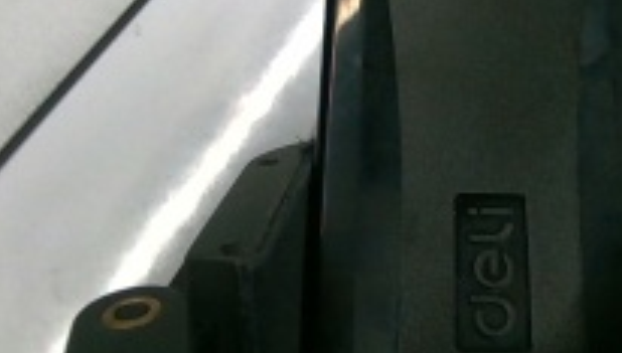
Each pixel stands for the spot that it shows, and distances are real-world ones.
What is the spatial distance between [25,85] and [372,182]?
0.13m

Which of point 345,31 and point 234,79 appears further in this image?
point 234,79

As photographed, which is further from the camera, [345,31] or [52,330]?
[52,330]

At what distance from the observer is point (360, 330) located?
0.07 metres

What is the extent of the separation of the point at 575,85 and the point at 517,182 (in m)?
0.01

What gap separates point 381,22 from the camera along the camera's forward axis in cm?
8.5

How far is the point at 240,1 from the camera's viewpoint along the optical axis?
18.6 centimetres

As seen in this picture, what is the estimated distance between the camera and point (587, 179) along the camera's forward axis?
0.251 feet

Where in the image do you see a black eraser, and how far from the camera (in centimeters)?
(493, 164), 7.8 centimeters

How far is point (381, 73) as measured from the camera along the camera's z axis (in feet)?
0.27

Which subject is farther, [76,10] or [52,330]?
[76,10]

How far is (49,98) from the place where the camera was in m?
0.17

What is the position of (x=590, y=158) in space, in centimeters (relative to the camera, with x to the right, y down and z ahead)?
(3.5, -0.2, 7.7)

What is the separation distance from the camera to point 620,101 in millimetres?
79

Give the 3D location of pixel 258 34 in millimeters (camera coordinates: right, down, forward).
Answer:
(-14, -39, 181)

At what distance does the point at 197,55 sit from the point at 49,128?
0.130ft

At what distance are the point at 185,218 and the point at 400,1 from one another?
0.09m

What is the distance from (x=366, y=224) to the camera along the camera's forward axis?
0.08 meters
